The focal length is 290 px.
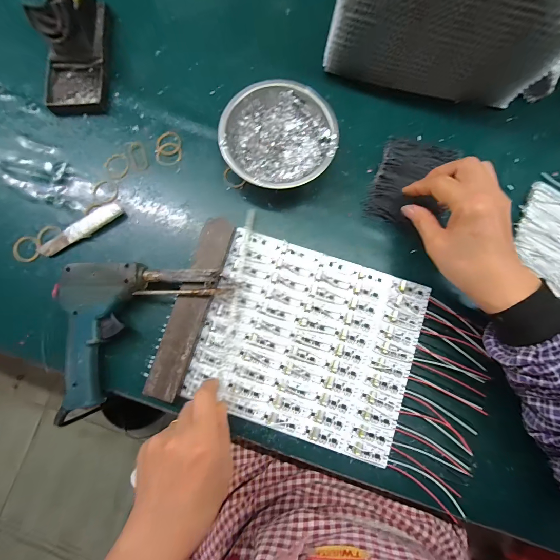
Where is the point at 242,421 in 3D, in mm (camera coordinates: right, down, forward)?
(-41, 152, 309)

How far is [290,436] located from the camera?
0.996ft

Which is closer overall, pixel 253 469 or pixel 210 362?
pixel 210 362

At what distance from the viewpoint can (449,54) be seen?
0.328 metres

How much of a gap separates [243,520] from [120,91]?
549 millimetres

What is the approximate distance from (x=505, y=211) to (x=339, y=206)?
0.527 ft

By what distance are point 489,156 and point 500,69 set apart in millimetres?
91

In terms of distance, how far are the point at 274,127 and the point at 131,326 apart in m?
0.285

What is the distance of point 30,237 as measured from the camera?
33.3 centimetres

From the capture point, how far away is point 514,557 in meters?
0.569

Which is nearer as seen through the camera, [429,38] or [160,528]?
[160,528]

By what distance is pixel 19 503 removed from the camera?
0.982 meters

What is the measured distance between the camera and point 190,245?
1.120 feet

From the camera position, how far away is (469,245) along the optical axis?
0.844ft

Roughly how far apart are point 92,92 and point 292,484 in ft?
1.789

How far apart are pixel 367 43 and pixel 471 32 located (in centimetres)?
10.1

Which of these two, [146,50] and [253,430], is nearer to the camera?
[253,430]

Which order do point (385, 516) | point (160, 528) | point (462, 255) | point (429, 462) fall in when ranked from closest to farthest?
1. point (160, 528)
2. point (462, 255)
3. point (429, 462)
4. point (385, 516)

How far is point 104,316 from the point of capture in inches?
11.77

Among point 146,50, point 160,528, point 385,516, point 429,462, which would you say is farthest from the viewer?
point 146,50

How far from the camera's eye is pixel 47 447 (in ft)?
3.282

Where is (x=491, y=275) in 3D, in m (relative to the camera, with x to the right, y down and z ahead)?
(0.180, -0.003, 0.252)

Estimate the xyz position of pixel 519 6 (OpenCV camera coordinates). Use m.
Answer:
(0.212, -0.241, 0.268)
